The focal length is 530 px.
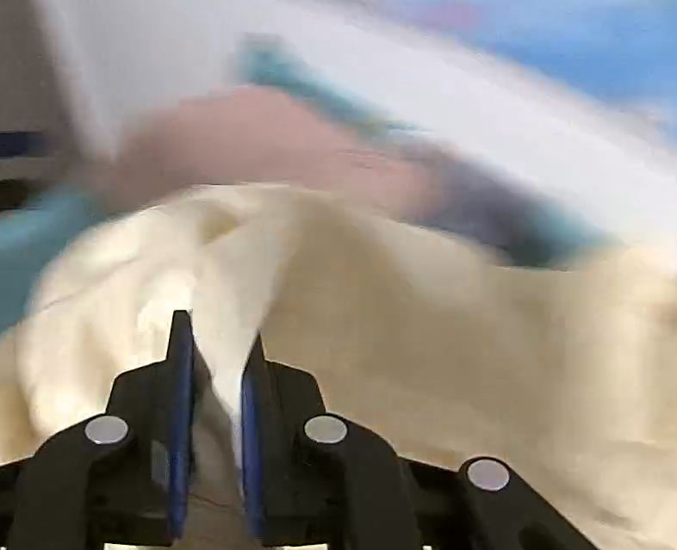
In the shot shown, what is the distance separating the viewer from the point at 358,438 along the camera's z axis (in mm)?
83

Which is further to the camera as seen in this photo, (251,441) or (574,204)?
(574,204)

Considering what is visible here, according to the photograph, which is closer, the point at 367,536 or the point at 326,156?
the point at 367,536

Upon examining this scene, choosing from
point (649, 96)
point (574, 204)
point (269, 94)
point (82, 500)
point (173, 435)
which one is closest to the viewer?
point (82, 500)

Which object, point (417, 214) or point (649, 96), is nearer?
point (649, 96)

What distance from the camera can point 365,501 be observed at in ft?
0.229

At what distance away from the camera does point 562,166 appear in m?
0.402

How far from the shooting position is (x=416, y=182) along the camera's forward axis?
0.488m

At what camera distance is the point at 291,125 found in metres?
0.524

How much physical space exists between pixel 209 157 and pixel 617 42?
0.382 meters

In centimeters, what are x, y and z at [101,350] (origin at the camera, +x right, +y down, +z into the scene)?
(-6.5, 2.3, 13.8)

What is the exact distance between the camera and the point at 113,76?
1.157 meters

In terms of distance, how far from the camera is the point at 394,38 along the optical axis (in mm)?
463

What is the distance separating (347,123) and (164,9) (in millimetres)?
476

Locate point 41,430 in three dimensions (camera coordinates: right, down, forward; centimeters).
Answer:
(-8.3, 4.8, 13.3)

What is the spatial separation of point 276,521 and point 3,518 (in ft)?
0.130

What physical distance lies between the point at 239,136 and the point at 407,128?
0.560 feet

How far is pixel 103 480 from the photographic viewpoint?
0.225 feet

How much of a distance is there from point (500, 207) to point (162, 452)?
0.421 metres

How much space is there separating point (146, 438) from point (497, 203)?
0.423 m

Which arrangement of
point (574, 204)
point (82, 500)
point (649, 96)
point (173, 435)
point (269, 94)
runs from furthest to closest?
point (269, 94) → point (574, 204) → point (649, 96) → point (173, 435) → point (82, 500)

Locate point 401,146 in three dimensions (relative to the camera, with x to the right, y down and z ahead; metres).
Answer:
(0.065, -0.123, 0.508)

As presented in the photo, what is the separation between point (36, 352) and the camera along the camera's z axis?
5.47 inches
